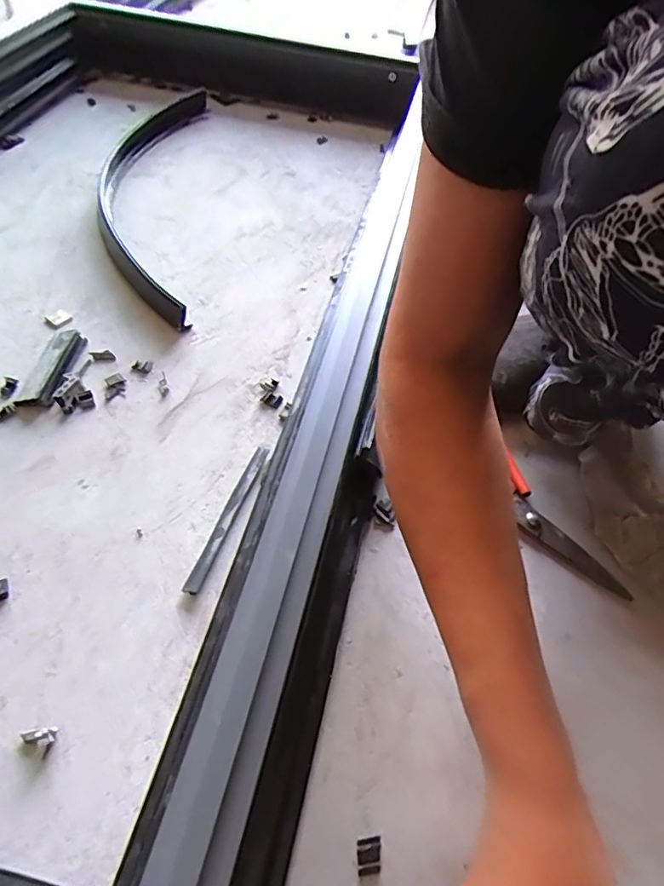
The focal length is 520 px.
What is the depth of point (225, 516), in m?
0.39
